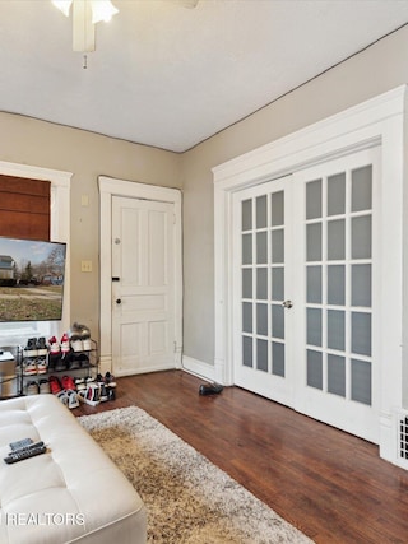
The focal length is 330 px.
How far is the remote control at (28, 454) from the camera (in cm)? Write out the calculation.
Edges: (3, 460), (46, 446)
Physical size across the line of sight: about 18.8 cm
Size in the image = sqrt((46 - 3)^2 + (460 - 446)^2) = 45 px
Distance = focal length * physical size / size in the image = 330 * 18.8 / 45 = 137.9 cm
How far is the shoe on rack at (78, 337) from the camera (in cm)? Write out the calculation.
Edges: (81, 324), (74, 351)
Physical size across the line of sight: about 27.8 cm
Size in the image = sqrt((81 - 74)^2 + (351 - 324)^2) = 28 px
Distance = focal length * physical size / size in the image = 330 * 27.8 / 28 = 327.6 cm
